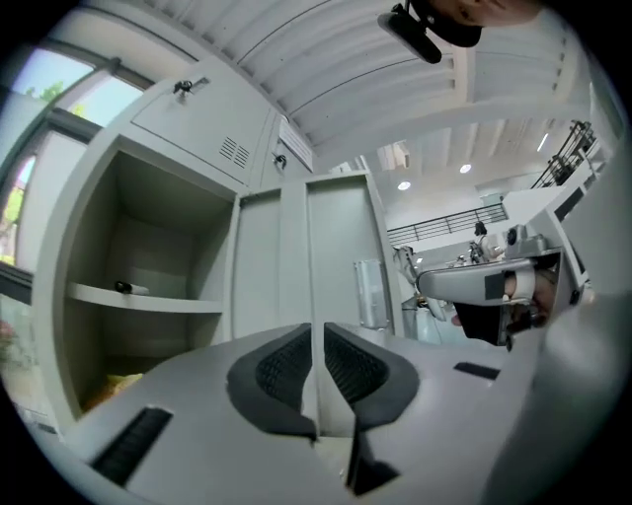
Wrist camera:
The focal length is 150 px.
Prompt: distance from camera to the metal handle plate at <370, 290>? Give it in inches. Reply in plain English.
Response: The camera is 7.1 in from the metal handle plate at <370, 290>.

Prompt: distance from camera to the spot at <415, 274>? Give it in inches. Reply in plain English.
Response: The camera is 47.6 in from the spot at <415, 274>.

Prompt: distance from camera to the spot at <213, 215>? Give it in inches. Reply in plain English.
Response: The camera is 13.8 in from the spot at <213, 215>.

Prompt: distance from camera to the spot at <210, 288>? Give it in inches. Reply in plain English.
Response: The camera is 12.0 in from the spot at <210, 288>.

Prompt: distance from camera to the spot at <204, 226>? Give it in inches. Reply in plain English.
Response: The camera is 16.0 in from the spot at <204, 226>.

